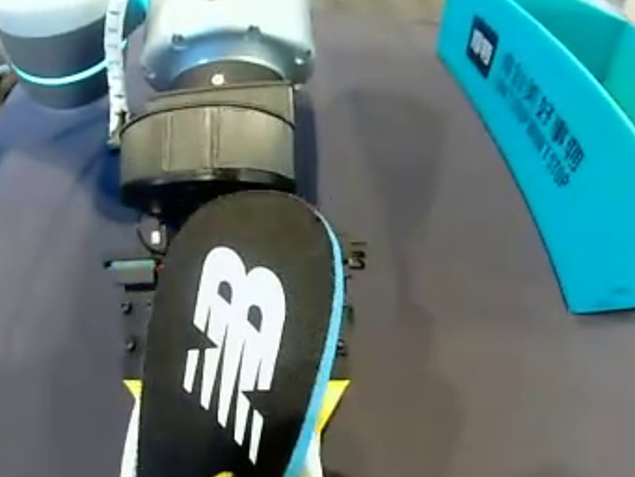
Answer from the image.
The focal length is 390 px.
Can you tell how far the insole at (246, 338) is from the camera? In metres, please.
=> 0.108 metres
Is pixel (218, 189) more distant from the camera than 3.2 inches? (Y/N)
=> Y
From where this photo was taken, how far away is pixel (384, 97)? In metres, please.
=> 0.396 metres
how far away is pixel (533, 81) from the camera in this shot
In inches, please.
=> 11.0 inches
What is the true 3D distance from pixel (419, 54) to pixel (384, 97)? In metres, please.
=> 0.127 metres
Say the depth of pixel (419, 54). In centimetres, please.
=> 45.9 centimetres
